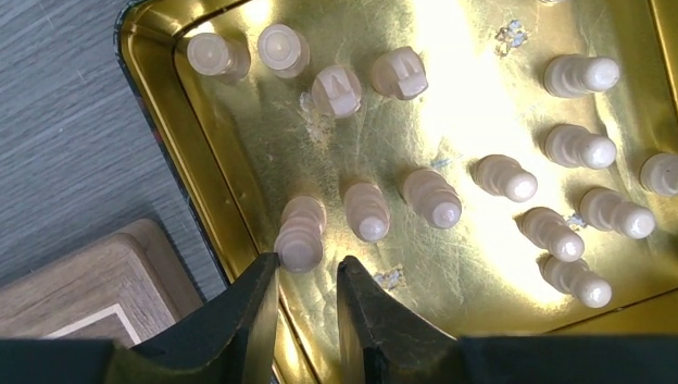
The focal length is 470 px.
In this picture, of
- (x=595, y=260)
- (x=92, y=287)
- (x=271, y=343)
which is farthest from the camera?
(x=595, y=260)

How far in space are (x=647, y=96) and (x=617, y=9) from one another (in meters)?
0.034

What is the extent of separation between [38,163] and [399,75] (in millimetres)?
153

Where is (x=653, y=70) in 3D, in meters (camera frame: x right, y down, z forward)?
(0.117, -0.045, 0.181)

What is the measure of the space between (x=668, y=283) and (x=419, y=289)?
10.1cm

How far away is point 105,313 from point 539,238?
0.169 m

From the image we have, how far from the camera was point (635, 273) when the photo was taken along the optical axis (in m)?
0.196

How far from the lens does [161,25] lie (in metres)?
0.153

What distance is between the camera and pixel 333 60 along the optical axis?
0.180 metres

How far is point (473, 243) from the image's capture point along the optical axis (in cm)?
19.4

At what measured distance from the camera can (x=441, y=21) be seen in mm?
177

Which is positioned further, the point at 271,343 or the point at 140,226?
the point at 140,226

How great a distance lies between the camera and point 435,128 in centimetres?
18.5

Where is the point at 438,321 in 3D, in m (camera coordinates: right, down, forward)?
(0.042, 0.055, 0.201)

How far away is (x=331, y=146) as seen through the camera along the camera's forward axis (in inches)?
7.33

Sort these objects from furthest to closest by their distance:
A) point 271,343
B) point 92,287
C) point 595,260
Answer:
point 595,260
point 92,287
point 271,343

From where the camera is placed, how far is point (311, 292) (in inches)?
7.82

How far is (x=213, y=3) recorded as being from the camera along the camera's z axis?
16.4cm

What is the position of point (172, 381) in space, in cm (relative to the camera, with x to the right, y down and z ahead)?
(-1.6, 1.8, 4.2)

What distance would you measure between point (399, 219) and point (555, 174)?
0.063 m

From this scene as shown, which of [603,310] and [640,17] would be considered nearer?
[640,17]

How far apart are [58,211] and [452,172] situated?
16.6cm
